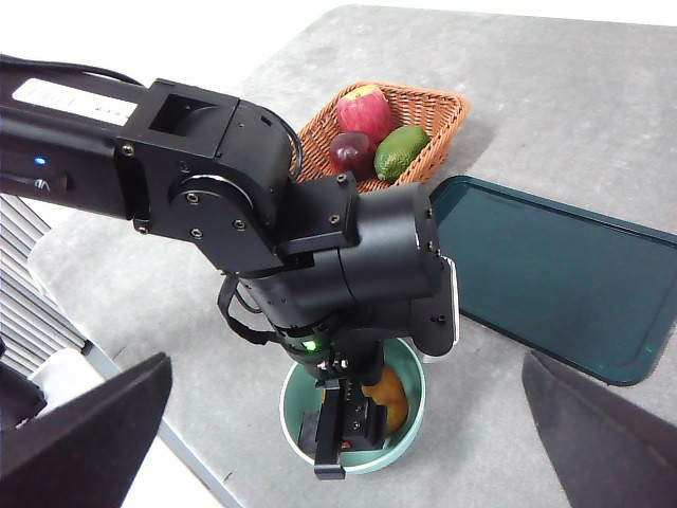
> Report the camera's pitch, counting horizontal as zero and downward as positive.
47°
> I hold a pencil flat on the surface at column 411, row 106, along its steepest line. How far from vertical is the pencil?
23°
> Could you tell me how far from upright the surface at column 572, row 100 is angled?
90°
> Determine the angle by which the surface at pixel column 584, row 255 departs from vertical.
89°
